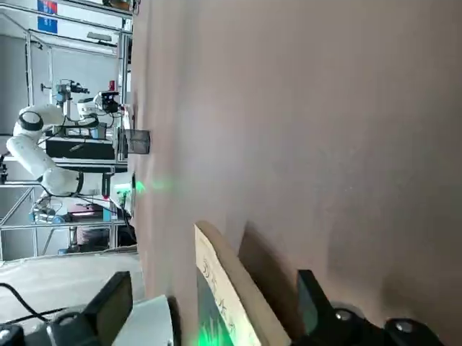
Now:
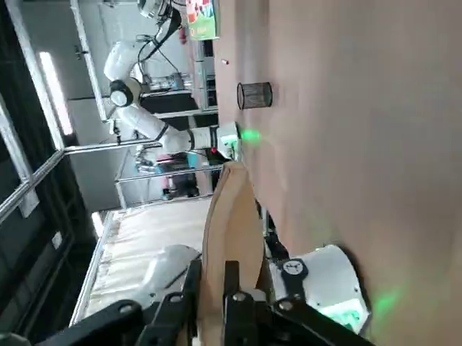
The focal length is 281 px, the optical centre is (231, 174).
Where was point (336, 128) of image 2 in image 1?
[173, 170]
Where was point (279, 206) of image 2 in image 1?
[146, 255]
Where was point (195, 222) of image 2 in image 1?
[83, 281]
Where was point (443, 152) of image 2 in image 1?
[211, 185]
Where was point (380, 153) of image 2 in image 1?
[189, 192]
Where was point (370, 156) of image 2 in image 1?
[185, 195]
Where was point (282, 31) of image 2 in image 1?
[156, 83]
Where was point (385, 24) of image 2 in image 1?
[192, 74]
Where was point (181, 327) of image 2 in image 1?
on the gripper
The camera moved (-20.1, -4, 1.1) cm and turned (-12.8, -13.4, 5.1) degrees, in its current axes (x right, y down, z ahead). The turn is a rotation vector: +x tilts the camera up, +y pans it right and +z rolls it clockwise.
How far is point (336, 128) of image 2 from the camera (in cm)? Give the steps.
In image 1: (173, 170)
Lens distortion: small
With the camera's turn undone = (173, 170) rotated by (12.8, 13.4, -5.1) degrees = (236, 109)
Parallax in x = 236 - 336 = -100 px
Pixels from centre = 236 - 231 = 5 px
Depth = (focal length × move right - pixels from centre × move ahead) / parallax = (281 × (-20.1) - 5 × 1.1) / (-100) = (-5648.1 - 5.5) / (-100) = -5653.6 / (-100) = 56.5 cm
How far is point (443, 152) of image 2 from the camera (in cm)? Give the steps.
In image 1: (211, 185)
Lens distortion: small
With the camera's turn undone = (211, 185) rotated by (12.8, 13.4, -5.1) degrees = (276, 120)
Parallax in x = 276 - 443 = -167 px
Pixels from centre = 276 - 231 = 45 px
Depth = (focal length × move right - pixels from centre × move ahead) / parallax = (281 × (-20.1) - 45 × 1.1) / (-167) = (-5648.1 - 49.5) / (-167) = -5697.6 / (-167) = 34.1 cm
